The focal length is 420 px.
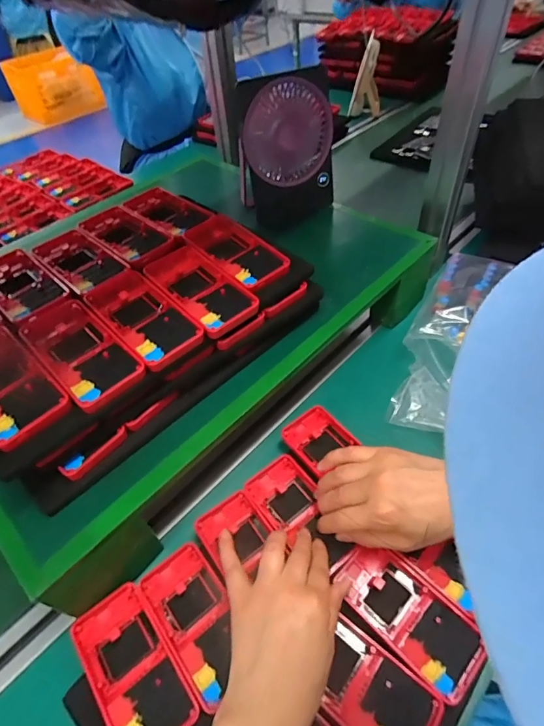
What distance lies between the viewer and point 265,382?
0.473 metres

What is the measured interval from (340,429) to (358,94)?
1.105 m

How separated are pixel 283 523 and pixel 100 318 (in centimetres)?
26.9

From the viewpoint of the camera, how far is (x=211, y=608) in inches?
14.97

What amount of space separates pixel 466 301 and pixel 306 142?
13.05 inches

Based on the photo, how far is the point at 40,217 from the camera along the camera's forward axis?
2.421 ft

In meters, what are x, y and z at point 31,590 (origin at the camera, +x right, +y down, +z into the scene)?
(-0.181, 0.171, 0.317)

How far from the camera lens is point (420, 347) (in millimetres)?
559

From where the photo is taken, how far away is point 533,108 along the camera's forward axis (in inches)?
28.26

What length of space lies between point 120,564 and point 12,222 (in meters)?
0.649

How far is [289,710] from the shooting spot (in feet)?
0.896

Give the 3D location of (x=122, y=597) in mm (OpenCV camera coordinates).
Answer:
(-137, 214, 384)

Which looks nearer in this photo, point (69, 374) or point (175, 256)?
point (69, 374)

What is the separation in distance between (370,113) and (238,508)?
1219 mm

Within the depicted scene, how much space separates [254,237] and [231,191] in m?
0.380

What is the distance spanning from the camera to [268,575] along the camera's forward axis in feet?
1.084

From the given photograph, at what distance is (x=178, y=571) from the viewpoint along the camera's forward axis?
40.4 cm

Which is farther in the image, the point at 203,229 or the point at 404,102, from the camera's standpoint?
the point at 404,102

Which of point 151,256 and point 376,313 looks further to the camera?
point 376,313

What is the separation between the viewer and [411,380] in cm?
50.7

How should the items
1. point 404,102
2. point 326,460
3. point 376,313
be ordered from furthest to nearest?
point 404,102 > point 376,313 > point 326,460

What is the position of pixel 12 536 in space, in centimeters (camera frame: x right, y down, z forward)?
(-21.0, 14.1, 34.1)

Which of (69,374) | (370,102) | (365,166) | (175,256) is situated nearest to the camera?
(69,374)
